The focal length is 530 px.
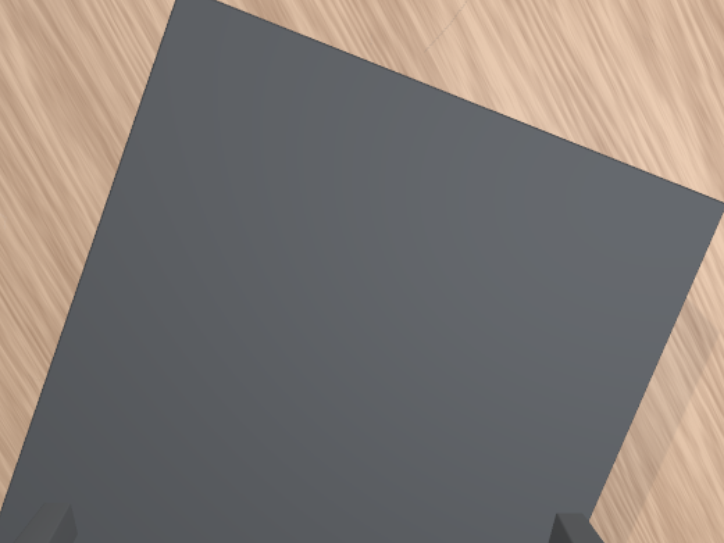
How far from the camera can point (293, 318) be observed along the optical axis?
0.16m

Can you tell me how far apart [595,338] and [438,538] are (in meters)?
0.08

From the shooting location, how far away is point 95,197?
0.21 meters

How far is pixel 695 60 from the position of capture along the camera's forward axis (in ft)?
0.76

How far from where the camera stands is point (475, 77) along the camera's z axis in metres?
0.22

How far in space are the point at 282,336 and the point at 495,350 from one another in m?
0.07

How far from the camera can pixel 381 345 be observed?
0.16m

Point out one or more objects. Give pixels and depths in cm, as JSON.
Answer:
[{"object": "box", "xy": [338, 365], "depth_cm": 16.0}]

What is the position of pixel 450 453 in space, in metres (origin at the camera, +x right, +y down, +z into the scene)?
(0.027, 0.056, 0.166)

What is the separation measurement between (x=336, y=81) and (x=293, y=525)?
0.14 m

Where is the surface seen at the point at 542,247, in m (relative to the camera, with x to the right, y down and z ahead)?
(0.054, -0.007, 0.166)

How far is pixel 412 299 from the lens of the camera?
162 mm

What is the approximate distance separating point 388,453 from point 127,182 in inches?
4.44

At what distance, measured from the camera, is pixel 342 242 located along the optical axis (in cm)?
15.9

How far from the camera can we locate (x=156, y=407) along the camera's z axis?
0.507ft
